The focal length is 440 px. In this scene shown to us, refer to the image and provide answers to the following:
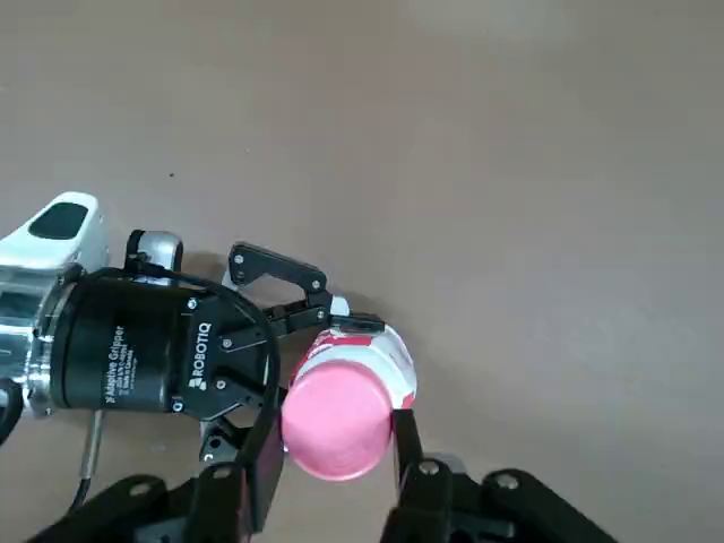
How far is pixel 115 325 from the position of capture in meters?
0.213

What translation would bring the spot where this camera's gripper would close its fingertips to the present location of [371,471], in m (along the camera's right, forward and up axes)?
(0.015, 0.186, -0.100)

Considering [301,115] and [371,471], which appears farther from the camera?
[301,115]

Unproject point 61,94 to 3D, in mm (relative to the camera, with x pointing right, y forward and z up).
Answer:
(-270, 389, 160)

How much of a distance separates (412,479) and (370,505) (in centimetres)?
27.0

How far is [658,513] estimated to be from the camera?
336mm

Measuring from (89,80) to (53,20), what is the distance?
0.070 m

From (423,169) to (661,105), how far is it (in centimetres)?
21.7

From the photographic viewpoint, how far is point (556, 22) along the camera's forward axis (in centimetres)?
39.2

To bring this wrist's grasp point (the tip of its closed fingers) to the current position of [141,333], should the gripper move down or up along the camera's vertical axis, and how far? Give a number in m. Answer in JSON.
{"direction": "up", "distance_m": 0.025}

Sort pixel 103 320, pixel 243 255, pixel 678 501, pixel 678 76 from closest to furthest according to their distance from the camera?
pixel 103 320 < pixel 243 255 < pixel 678 501 < pixel 678 76

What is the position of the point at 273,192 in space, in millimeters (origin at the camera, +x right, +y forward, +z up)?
(-77, 374, 69)

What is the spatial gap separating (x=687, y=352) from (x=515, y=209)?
17.9 centimetres

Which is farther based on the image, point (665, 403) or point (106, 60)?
point (106, 60)

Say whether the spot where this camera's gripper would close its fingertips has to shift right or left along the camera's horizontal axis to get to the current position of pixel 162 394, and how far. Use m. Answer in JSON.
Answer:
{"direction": "left", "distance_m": 0.091}

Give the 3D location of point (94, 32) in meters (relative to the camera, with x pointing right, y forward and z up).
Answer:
(-0.245, 0.396, 0.220)

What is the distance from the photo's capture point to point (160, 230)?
37.0 cm

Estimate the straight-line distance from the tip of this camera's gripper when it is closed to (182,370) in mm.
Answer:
108

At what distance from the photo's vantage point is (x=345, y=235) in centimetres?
36.8

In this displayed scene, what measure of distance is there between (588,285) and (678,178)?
0.408 ft

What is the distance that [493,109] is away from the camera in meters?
0.382

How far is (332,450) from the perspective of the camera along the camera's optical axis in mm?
147

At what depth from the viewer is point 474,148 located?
0.377 metres

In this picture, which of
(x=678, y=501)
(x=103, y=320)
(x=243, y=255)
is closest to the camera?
(x=103, y=320)

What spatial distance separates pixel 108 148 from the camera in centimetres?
38.1

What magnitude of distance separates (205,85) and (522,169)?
0.288 m

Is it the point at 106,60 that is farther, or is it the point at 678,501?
the point at 106,60
